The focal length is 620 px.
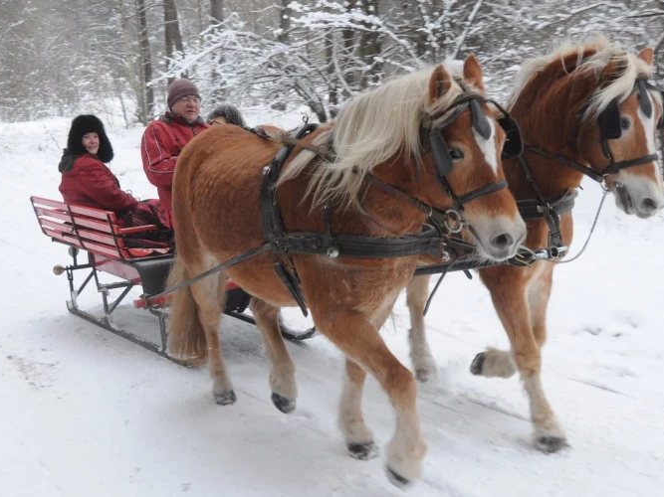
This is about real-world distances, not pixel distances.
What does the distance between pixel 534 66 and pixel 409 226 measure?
4.96ft

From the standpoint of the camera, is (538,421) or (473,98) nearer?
(473,98)

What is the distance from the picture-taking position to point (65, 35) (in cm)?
3019

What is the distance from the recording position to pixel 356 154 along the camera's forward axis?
2.35 metres

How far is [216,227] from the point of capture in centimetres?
329

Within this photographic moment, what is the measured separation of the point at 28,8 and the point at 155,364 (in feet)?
108

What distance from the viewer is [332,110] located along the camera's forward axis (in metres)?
8.09

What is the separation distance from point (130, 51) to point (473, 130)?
16.5m

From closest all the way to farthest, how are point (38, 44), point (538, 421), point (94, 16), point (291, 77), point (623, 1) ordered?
point (538, 421) < point (623, 1) < point (291, 77) < point (94, 16) < point (38, 44)

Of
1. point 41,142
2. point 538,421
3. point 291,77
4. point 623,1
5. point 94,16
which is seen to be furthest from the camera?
point 94,16

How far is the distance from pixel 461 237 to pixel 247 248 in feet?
3.54

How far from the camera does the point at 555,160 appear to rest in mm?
3114

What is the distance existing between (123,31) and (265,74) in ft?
33.8

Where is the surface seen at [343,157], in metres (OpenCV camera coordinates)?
(0.05, -0.36, 2.45)

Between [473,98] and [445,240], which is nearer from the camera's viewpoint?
[473,98]

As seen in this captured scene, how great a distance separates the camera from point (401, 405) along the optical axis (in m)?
2.48

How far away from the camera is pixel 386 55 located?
25.6ft

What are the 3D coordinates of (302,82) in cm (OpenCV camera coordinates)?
(-38, -216, 811)

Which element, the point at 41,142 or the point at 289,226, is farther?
the point at 41,142

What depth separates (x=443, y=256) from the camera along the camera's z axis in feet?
9.74

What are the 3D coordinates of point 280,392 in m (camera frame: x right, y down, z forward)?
(-0.28, 0.80, 3.44)

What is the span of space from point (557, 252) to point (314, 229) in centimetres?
130

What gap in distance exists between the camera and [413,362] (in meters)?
4.09
